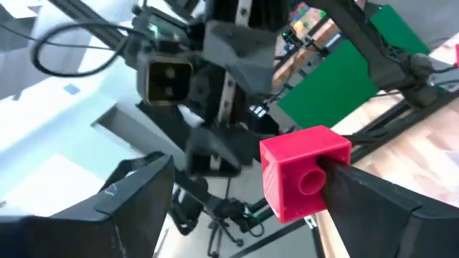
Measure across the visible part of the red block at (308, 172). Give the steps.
Physical span ≈ 3.6 cm
Edges: (298, 130), (318, 212)
Apparent span = √((318 − 298)² + (212 − 130)²) = 84 px
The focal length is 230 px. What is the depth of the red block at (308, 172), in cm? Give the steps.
Depth = focal length × physical span / apparent span = 230 × 3.6 / 84 = 9.9 cm
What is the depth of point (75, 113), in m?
3.893
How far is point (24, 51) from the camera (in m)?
2.911
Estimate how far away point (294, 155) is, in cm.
9.2
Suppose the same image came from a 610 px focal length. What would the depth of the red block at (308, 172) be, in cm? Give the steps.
Depth = focal length × physical span / apparent span = 610 × 3.6 / 84 = 26.1 cm
